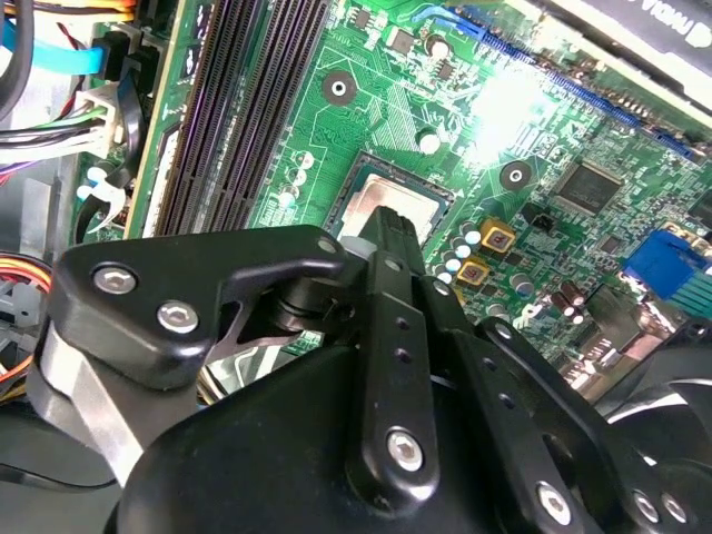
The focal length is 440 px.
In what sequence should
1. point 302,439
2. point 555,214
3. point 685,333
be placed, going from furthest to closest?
point 555,214
point 685,333
point 302,439

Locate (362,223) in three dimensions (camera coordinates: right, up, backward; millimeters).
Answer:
(3, 17, -175)

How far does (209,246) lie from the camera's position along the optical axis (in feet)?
0.300

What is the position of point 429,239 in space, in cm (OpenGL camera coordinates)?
(3.1, 1.0, -18.3)

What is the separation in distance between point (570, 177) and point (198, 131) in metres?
0.140

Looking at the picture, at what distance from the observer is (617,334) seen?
7.03 inches

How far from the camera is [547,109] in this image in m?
0.157

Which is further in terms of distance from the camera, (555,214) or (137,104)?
(555,214)

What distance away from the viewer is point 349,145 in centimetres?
16.5

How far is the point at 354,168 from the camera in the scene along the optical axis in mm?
168

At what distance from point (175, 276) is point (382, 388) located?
42 mm

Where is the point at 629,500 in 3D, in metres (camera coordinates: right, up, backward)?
(0.052, -0.044, -0.082)

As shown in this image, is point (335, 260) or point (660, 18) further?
point (335, 260)

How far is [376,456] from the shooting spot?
0.061 metres

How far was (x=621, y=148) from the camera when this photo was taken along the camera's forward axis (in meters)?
0.164

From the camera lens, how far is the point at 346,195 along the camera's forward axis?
171 mm

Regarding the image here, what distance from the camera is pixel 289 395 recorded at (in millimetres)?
71

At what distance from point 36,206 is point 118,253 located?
0.479ft

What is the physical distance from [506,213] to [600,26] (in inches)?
4.02

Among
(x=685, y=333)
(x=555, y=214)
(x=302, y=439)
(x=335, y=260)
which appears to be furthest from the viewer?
(x=555, y=214)

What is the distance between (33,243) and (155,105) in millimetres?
120

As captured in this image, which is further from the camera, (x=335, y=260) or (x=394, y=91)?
(x=394, y=91)

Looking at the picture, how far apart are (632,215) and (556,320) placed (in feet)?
0.192
